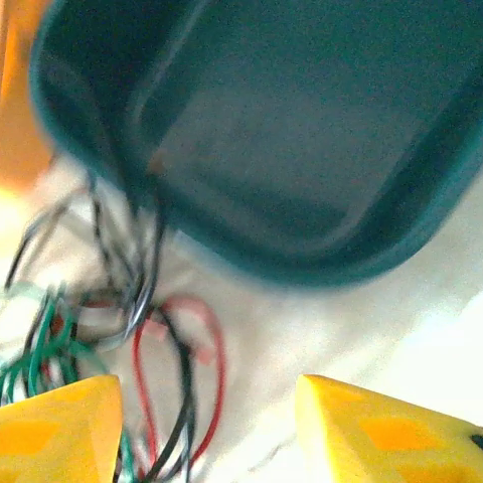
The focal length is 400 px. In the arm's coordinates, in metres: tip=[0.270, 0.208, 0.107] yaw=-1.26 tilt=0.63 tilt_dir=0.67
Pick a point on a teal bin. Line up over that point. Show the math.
Teal bin: pixel (321, 130)
Spot straight below the gripper: (260, 347)
Offset right in the image ≈ 0.033 m
Offset up in the image ≈ 0.102 m
Image right, in the arm's axes = (cos(yaw), sin(yaw)) = (cos(-1.26), sin(-1.26)) = (0.306, -0.952)
Image up, in the arm's axes = (-sin(yaw), cos(yaw)) = (0.952, 0.306)
Move = offset right × image right + offset up × image up = 0.033 × (0.306, -0.952) + 0.102 × (0.952, 0.306) = (0.107, 0.000) m
Goal = tip + move = (0.270, 0.208) + (0.107, 0.000) = (0.377, 0.208) m
Length of the move = √(0.107² + 0.000²) = 0.107 m
Lined up already (within 0.02 m)? 0.107 ≥ 0.02, so no
